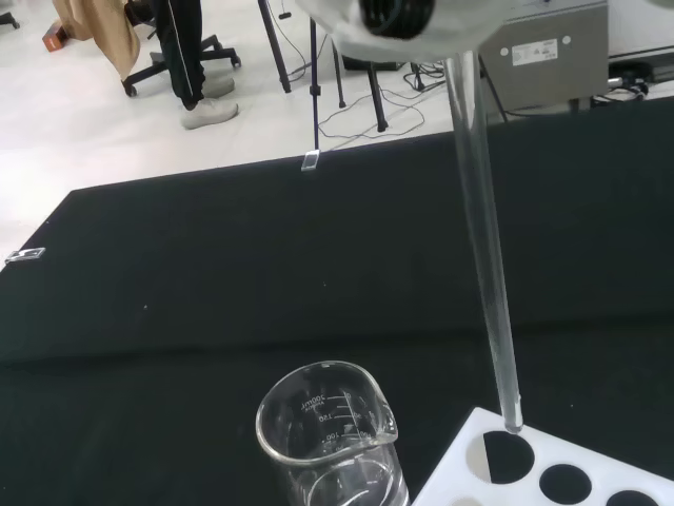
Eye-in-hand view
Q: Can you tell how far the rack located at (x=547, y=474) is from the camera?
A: 0.29 m
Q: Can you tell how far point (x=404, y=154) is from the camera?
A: 0.75 m
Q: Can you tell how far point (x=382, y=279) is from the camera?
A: 0.57 m
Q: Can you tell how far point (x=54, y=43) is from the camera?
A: 4.70 m
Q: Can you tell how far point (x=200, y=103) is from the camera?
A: 2.94 m
